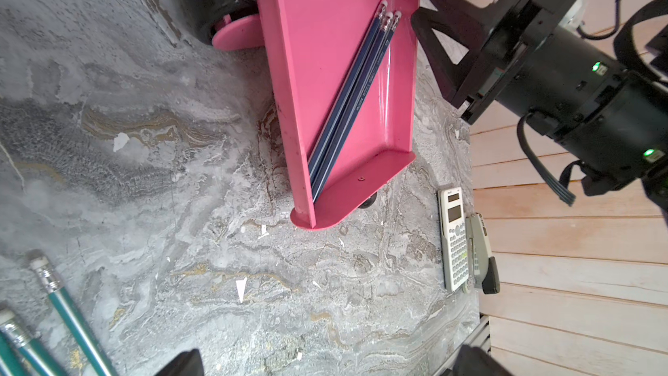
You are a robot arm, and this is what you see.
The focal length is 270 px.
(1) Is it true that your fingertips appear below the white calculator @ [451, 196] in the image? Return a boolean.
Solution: True
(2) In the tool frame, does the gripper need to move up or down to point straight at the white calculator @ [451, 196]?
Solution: Down
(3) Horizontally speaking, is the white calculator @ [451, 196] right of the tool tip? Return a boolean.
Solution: True
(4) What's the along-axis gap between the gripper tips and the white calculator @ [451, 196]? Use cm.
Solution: 37.5 cm
